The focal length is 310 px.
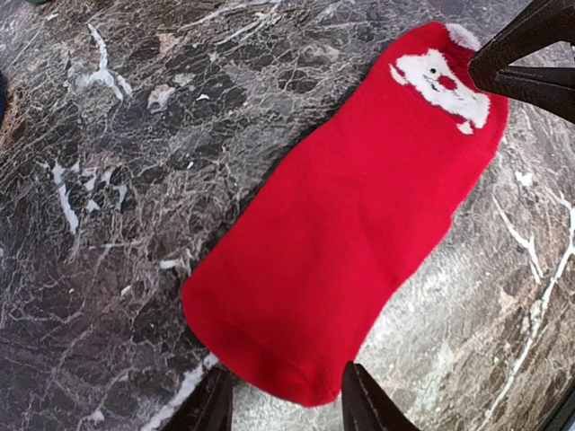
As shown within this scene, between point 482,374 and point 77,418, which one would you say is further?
point 482,374

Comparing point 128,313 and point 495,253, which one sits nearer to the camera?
point 128,313

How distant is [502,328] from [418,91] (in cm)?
14.7

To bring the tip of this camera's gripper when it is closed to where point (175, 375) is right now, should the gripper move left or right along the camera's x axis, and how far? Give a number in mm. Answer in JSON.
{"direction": "left", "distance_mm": 51}

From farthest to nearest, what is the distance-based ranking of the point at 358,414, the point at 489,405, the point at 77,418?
the point at 489,405 → the point at 77,418 → the point at 358,414

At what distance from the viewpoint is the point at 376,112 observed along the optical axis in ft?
0.463

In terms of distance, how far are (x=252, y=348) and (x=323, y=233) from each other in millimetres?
58

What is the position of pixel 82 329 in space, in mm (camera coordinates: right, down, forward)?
(-97, 55, 123)

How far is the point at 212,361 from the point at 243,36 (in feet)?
0.542

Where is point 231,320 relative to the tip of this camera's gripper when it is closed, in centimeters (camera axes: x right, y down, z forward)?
(-2.3, -0.8, 3.3)

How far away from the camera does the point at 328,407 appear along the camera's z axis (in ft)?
0.425

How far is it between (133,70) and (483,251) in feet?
0.710

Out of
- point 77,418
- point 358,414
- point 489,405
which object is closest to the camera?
point 358,414

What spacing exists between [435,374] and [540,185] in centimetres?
14.3

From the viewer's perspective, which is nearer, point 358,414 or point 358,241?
point 358,414

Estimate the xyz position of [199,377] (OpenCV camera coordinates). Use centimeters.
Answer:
(-3.7, 7.4, 12.6)

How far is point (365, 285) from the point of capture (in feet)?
0.427

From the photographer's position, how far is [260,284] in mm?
126

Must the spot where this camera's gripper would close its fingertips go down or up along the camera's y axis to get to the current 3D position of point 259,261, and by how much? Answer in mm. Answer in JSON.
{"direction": "up", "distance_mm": 33}

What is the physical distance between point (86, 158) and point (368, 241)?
0.464 feet

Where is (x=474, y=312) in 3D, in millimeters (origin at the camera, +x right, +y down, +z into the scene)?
(108, 53, 142)

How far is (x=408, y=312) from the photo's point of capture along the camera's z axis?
0.139 meters

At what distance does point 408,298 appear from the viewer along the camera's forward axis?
140 mm

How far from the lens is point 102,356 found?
0.401 ft

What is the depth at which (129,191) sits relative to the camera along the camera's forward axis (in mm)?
133

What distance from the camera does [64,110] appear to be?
0.439 ft

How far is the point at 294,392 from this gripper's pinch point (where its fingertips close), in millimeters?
36
